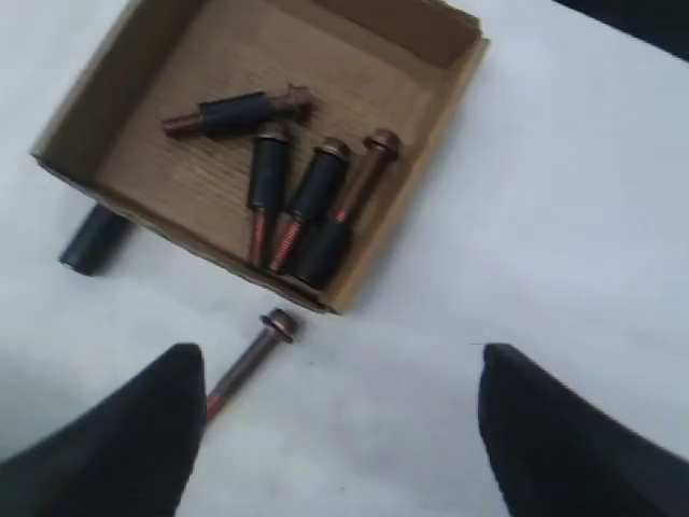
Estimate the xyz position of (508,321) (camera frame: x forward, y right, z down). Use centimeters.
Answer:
(27.4, 8.5, 4.5)

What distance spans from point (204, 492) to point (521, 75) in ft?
0.886

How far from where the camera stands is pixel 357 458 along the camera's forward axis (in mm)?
258

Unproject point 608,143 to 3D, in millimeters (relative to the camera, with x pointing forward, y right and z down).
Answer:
(293, 145, -50)

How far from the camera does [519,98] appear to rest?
0.294 metres

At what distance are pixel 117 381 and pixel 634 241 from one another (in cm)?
27.4

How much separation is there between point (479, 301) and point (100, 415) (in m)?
0.219

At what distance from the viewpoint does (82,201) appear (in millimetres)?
267

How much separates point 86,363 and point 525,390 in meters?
0.225

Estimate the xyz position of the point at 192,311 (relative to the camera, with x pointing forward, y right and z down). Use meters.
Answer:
(0.262, -0.075, 0.038)

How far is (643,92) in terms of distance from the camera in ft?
0.981

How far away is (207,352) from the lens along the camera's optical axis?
0.259 meters

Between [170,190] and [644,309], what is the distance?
0.834 feet

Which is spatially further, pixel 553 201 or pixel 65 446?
pixel 553 201

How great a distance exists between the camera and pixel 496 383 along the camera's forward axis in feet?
0.358

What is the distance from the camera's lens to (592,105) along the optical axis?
11.65 inches

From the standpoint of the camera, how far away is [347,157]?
0.864 feet

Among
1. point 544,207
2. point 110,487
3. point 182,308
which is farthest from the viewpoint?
point 544,207

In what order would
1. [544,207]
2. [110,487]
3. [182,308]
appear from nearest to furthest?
[110,487] → [182,308] → [544,207]

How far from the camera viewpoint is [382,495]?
25.6 centimetres

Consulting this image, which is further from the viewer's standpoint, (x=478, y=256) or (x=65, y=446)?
(x=478, y=256)

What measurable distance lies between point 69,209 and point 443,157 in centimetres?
19.4

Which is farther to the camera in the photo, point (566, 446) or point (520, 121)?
point (520, 121)
